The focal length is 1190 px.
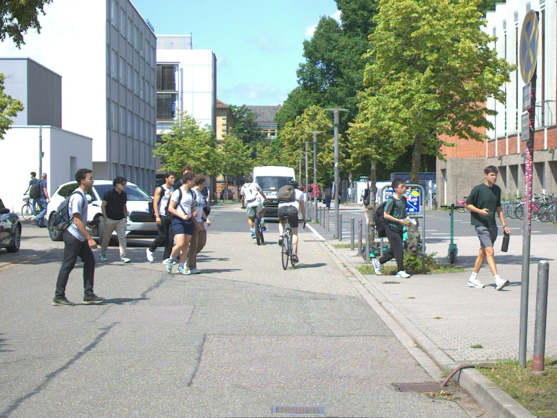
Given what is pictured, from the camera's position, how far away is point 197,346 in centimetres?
1197

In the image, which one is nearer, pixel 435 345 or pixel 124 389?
pixel 124 389

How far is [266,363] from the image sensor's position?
11.0m

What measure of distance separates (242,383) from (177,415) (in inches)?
58.0

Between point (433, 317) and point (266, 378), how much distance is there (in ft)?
16.7

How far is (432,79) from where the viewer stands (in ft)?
68.2

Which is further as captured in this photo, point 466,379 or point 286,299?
point 286,299

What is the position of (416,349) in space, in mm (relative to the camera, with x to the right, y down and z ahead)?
(1400, 1413, 12075)

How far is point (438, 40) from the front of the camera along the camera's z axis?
22.1 m

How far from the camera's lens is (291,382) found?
9874mm

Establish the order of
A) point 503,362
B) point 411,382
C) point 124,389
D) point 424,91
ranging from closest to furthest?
1. point 124,389
2. point 411,382
3. point 503,362
4. point 424,91

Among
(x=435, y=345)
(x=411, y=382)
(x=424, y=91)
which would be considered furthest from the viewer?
(x=424, y=91)

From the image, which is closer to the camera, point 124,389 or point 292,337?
point 124,389

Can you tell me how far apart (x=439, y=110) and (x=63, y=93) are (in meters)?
51.2

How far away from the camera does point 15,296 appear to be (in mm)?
16838

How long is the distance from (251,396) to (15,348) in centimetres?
345

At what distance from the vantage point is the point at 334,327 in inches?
541

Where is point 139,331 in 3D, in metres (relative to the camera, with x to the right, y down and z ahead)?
(-1.55, 1.35, 13.32)

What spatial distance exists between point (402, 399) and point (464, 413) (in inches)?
28.2

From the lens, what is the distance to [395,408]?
873 cm

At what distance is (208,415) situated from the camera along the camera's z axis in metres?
8.50

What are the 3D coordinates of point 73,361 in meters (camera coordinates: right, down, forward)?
(-1.87, 1.38, 10.92)

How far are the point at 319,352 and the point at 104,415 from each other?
3.69 m
